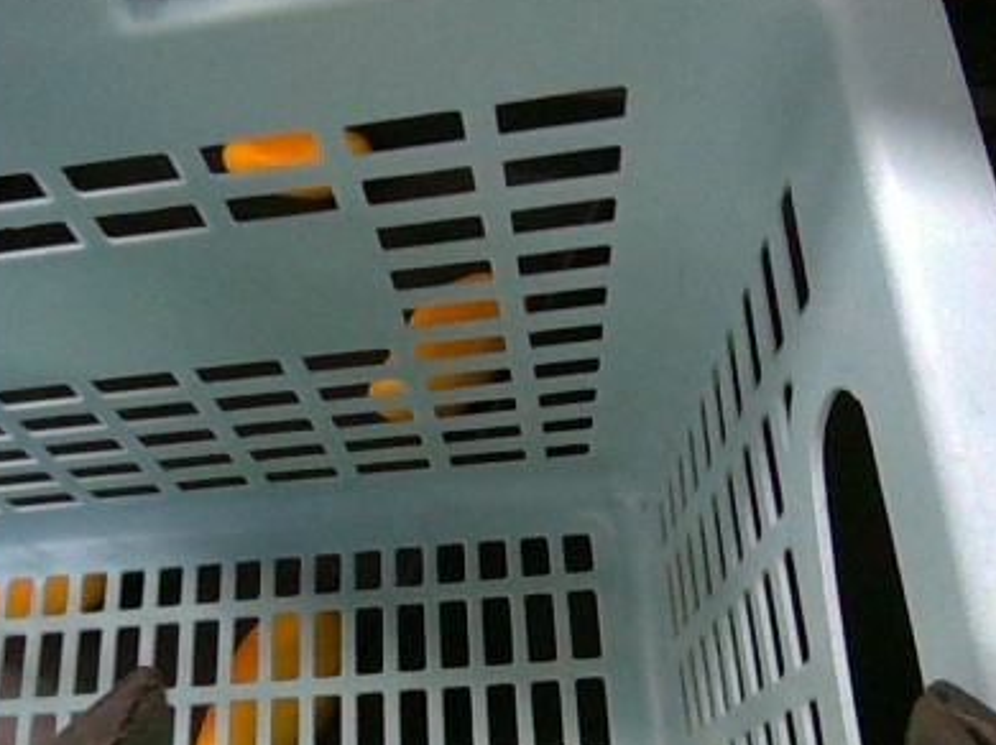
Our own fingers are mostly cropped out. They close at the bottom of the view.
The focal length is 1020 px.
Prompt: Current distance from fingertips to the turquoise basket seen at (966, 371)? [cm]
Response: 8.0 cm

